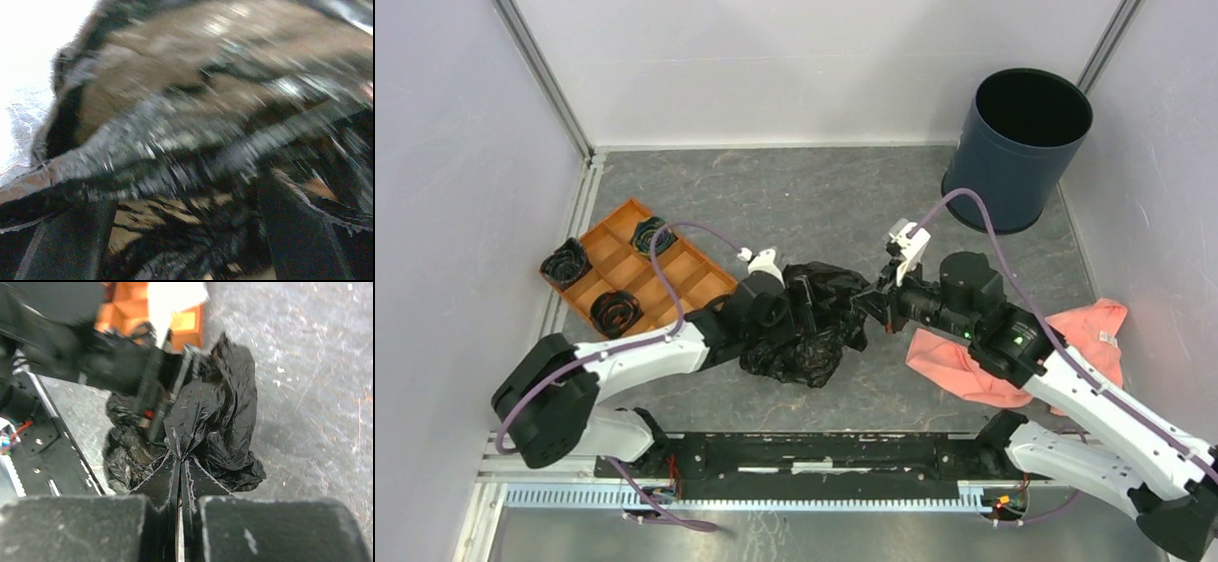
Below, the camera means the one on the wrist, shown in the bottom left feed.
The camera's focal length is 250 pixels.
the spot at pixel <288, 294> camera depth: 46.4 centimeters
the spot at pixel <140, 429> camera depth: 25.4 centimeters
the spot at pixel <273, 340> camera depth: 43.6 centimeters
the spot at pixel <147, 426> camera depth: 25.3 centimeters
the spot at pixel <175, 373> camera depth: 23.0 centimeters
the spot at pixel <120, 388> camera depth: 24.7 centimeters
